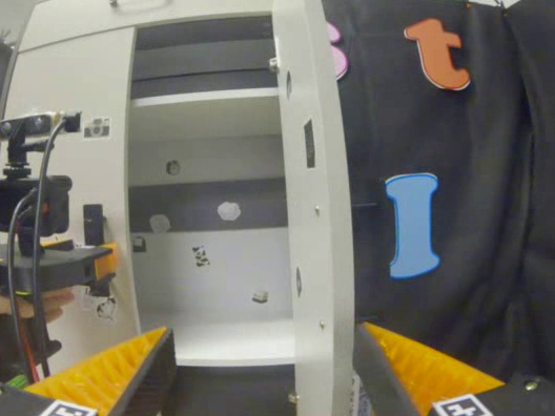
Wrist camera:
Operator: Given 0.8 metres, is point (89, 20) nearer the camera than that?
1: Yes
2: No
Robot: 1
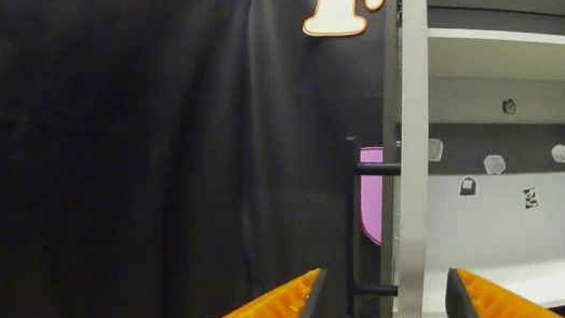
Operator: Given 0.63 metres, is point (211, 239) nearer the camera than that?
1: No
2: Yes
Robot: 1
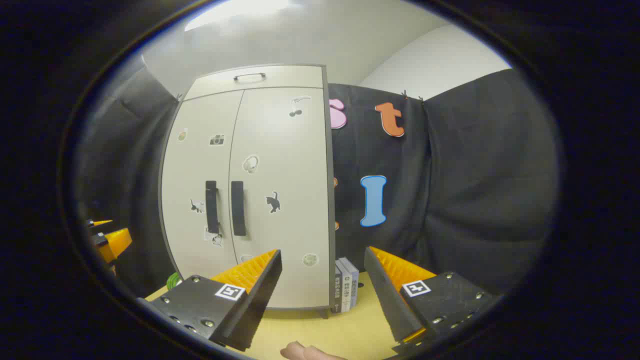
Operator: Given 0.6 metres, is point (313, 131) nearer the camera than that?
1: Yes
2: No
Robot: 1
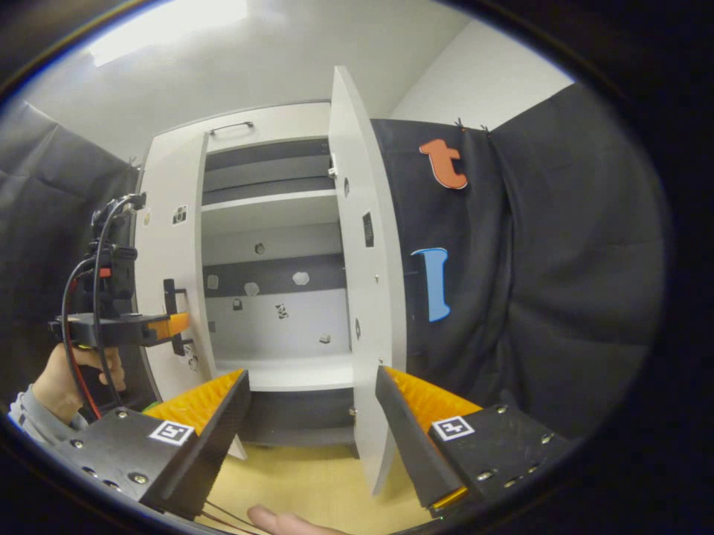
Operator: Given 2 metres, is point (478, 225) nearer the camera than that?
1: No
2: Yes
Robot: 2
